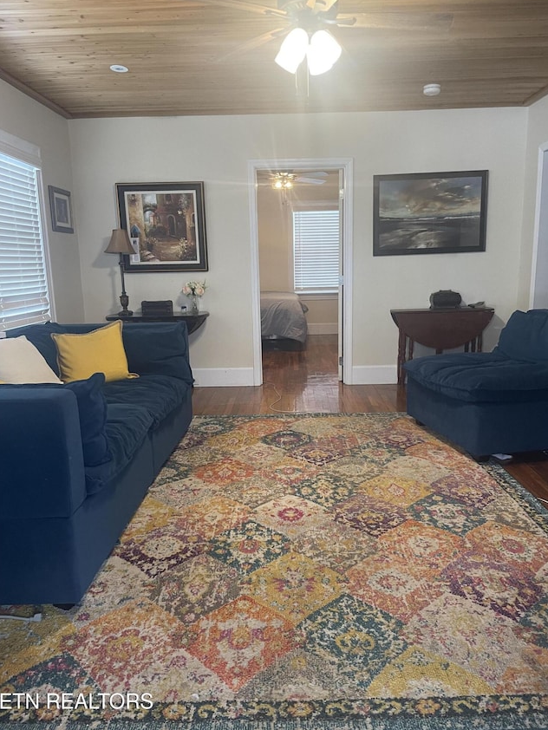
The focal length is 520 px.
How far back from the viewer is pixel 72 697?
143 cm

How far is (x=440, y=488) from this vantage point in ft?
8.71

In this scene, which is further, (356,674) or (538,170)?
(538,170)

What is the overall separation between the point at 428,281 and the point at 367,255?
0.63 metres

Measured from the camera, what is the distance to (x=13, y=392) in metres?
1.69

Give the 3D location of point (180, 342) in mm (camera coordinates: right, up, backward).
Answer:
(-616, 146, -3408)

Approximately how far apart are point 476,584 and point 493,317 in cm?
349

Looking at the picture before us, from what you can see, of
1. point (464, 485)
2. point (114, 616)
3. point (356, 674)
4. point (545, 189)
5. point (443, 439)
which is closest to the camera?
point (356, 674)

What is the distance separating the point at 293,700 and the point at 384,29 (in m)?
2.91

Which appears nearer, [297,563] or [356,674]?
[356,674]

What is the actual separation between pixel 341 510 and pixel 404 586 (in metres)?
0.62

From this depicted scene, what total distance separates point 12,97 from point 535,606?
4.20 metres

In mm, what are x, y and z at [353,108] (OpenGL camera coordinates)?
(679, 2195, -4420)

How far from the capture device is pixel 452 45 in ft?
10.4

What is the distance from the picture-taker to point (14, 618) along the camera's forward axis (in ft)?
5.77

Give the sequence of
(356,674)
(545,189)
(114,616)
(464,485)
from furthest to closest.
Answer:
(545,189)
(464,485)
(114,616)
(356,674)

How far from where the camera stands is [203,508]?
8.23ft

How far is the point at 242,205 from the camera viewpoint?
4669 mm

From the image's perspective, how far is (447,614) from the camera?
1723 mm

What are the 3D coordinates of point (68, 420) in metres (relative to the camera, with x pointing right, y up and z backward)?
(-0.66, -0.18, -1.66)

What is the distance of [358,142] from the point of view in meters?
4.58

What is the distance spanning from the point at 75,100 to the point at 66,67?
2.28 ft

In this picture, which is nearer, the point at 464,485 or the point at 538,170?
the point at 464,485
